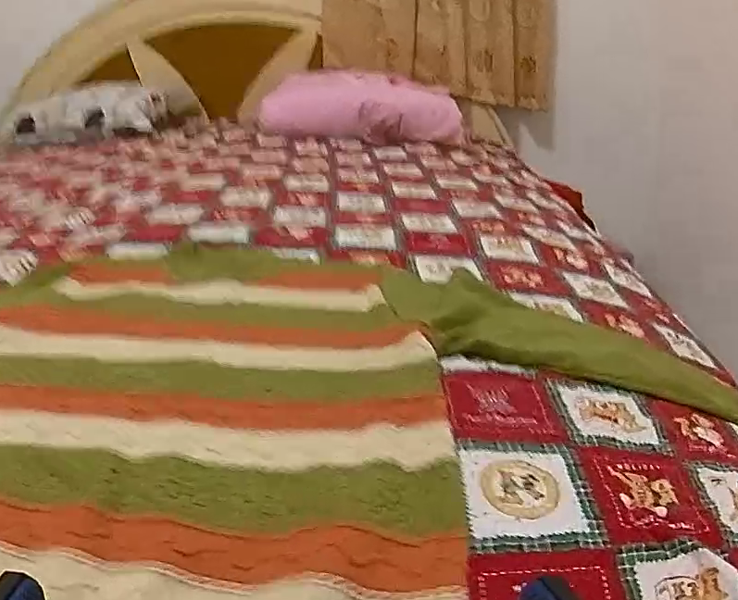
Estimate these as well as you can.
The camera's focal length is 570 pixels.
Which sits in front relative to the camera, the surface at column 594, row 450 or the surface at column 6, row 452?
surface at column 6, row 452

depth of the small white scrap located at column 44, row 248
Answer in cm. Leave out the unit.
not in the image

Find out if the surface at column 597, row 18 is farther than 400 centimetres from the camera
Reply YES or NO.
NO

